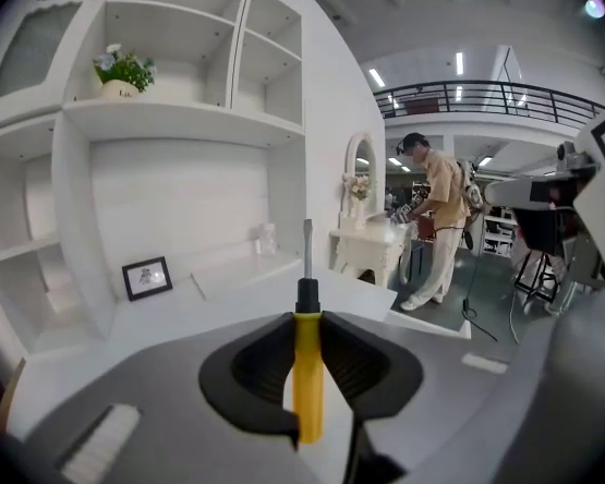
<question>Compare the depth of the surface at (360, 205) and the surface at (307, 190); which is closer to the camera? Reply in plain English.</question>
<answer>The surface at (307, 190) is closer to the camera.</answer>
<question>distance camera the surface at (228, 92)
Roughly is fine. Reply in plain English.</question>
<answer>Somewhere near 31 centimeters.</answer>
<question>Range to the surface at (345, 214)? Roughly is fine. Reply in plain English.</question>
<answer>Roughly 127 centimeters from the viewpoint.</answer>
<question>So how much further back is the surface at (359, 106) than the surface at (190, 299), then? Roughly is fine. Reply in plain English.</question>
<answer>It's 82 centimeters deeper.</answer>
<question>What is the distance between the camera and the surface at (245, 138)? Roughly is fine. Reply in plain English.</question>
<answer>About 55 centimeters from the camera.</answer>
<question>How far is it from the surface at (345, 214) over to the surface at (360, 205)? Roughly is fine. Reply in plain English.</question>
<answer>~14 centimeters</answer>
